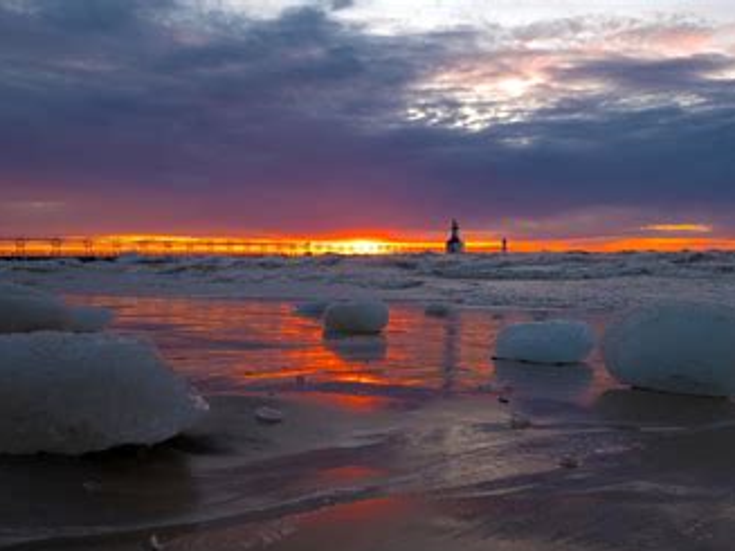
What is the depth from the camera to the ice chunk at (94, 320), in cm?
611.3
